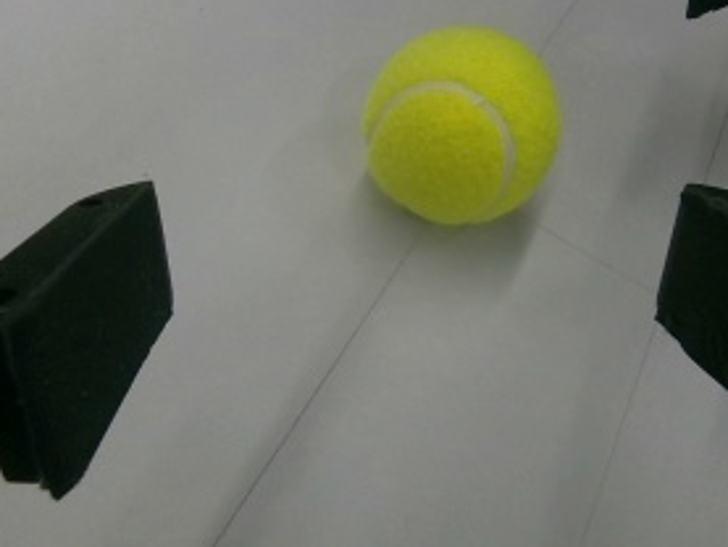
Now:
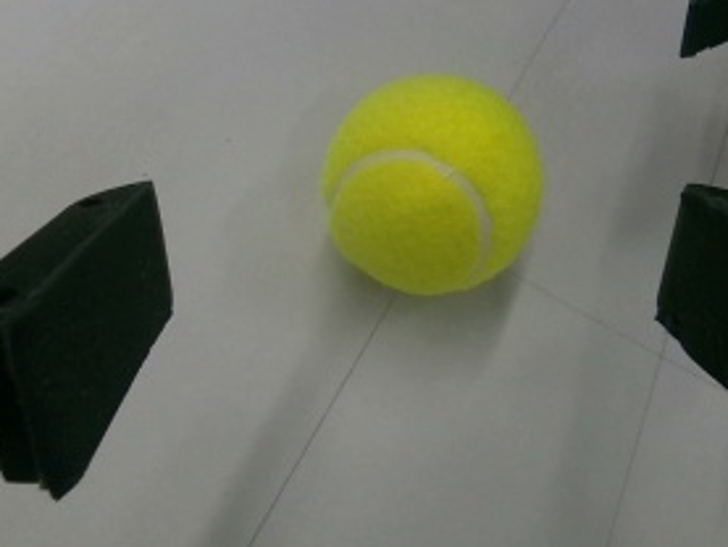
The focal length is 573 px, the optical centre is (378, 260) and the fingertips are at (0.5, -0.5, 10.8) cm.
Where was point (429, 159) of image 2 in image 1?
[463, 89]
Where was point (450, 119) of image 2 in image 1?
[482, 56]
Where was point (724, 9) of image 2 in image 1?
out of view
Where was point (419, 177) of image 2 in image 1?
[453, 104]
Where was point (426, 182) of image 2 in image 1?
[460, 108]
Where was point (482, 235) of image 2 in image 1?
[507, 160]
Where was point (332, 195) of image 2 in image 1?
[373, 127]
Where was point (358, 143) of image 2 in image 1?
[399, 78]
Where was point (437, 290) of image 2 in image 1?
[463, 218]
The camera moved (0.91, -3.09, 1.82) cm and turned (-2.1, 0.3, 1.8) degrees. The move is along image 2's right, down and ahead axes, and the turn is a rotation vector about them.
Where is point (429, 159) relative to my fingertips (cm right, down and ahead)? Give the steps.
Match in image 1: (463, 89)
Lens distortion: small
Corrected for the turn = (463, 89) rotated by (2.1, -0.3, -1.8) degrees = (455, 63)
Disparity in y = 63 − 159 = -96 px
Pixels from centre = 63 − 260 = -197 px
Depth = (focal length × move down − pixels from centre × move ahead) / disparity = (573 × (-3.09) − (-197) × 1.82) / (-96) = (-1770.57 − (-358.54)) / (-96) = -1412.03 / (-96) = 14.7 cm
Right of the camera = (x − centre x) × depth / focal length = (429 − 378) × 14.7 / 573 = 1.3 cm
Down from the camera = (y − centre y) × depth / focal length = (159 − 260) × 14.7 / 573 = -2.6 cm
From the fingertips = (right, down, depth) − fingertips = (1.3, -2.6, 14.7) − (0.5, -0.5, 10.8) = (0.8, -2.1, 3.9) cm
Is that point where the fingertips would close? no
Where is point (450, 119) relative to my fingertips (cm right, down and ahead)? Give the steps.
Match in image 1: (482, 56)
Lens distortion: small
Corrected for the turn = (482, 56) rotated by (2.1, -0.3, -1.8) degrees = (473, 29)
Disparity in y = 29 − 119 = -90 px
Pixels from centre = 29 − 260 = -231 px
Depth = (focal length × move down − pixels from centre × move ahead) / disparity = (573 × (-3.09) − (-231) × 1.82) / (-90) = (-1770.57 − (-420.42)) / (-90) = -1350.15 / (-90) = 15.0 cm
Right of the camera = (x − centre x) × depth / focal length = (450 − 378) × 15.0 / 573 = 1.9 cm
Down from the camera = (y − centre y) × depth / focal length = (119 − 260) × 15.0 / 573 = -3.7 cm
From the fingertips = (right, down, depth) − fingertips = (1.9, -3.7, 15.0) − (0.5, -0.5, 10.8) = (1.4, -3.2, 4.2) cm
Is that point where the fingertips would close? no
